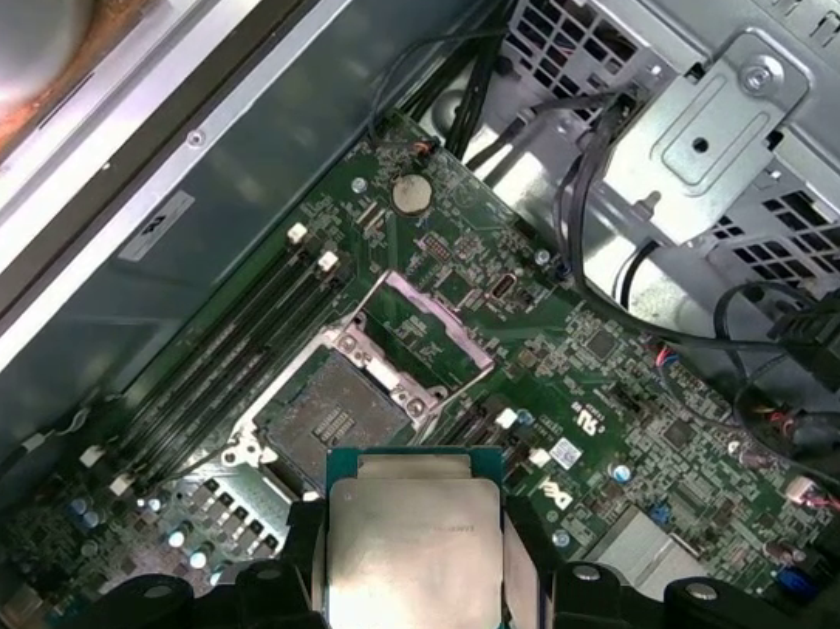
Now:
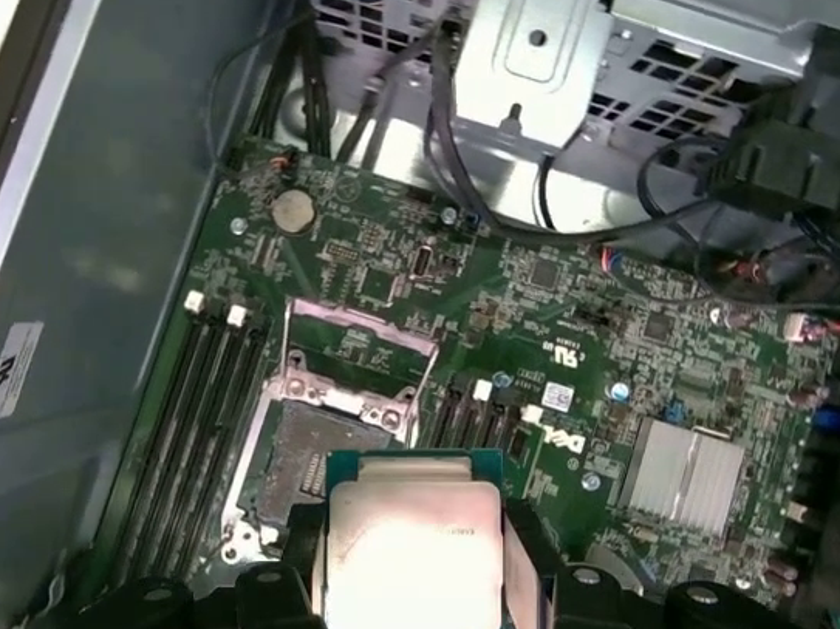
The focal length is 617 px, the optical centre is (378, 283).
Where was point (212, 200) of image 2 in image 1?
[347, 153]
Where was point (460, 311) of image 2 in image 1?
[514, 343]
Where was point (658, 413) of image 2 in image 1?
[645, 507]
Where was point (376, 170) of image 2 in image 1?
[495, 190]
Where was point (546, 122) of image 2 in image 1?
[676, 219]
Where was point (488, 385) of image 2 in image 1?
[513, 416]
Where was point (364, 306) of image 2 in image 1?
[439, 301]
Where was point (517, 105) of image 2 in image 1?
[657, 193]
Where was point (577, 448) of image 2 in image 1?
[562, 505]
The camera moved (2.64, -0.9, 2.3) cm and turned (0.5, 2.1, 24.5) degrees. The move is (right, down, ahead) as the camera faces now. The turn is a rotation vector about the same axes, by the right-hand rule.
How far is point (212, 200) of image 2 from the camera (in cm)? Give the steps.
Same point in image 1: (347, 153)
Lens distortion: small
Without the rotation = (347, 153) rotated by (-0.5, -2.1, -24.5) degrees = (275, 187)
Shift in x = 275 − 212 = 63 px
Pixels from centre = 275 − 378 = -103 px
Depth = (focal length × move right − pixels from centre × move ahead) ÷ shift = (617 × 2.64 − (-103) × 2.3) ÷ 63 = (1628.88 − (-236.9)) ÷ 63 = 1865.78 ÷ 63 = 29.6 cm
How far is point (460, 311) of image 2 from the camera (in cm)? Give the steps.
Same point in image 1: (514, 343)
Lens distortion: small
Without the rotation = (514, 343) rotated by (-0.5, -2.1, -24.5) degrees = (505, 291)
Shift in x = 505 − 460 = 45 px
Pixels from centre = 505 − 378 = 127 px
Depth = (focal length × move right − pixels from centre × move ahead) ÷ shift = (617 × 2.64 − 127 × 2.3) ÷ 45 = (1628.88 − 292.1) ÷ 45 = 1336.78 ÷ 45 = 29.7 cm
